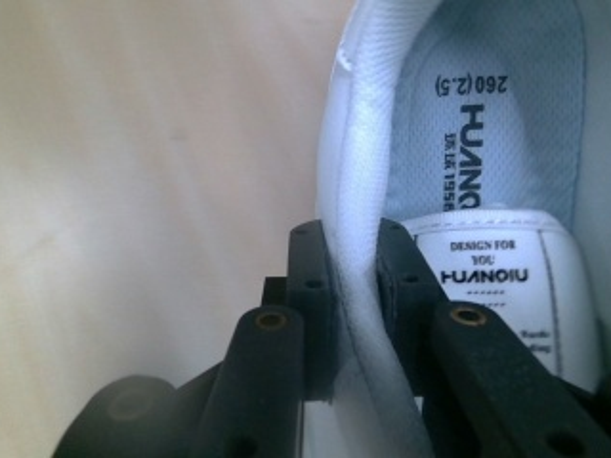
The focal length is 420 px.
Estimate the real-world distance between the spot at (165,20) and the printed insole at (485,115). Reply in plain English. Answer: Somewhere around 6.3 in.
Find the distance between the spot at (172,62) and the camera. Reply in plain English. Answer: Looks like 8.1 in.
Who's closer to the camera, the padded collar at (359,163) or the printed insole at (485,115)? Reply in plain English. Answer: It looks like the padded collar is nearer.
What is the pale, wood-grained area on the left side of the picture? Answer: A light wooden surface
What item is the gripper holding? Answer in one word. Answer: Shoe
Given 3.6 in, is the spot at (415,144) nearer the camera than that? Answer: No
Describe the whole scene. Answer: A black two-fingered gripper pinches the padded edge of a white shoe above a light wood surface. Inside the shoe there is a pale blue-grey insole with dark printing, and a white tongue with a printed label. The rest of the surface in view is empty.
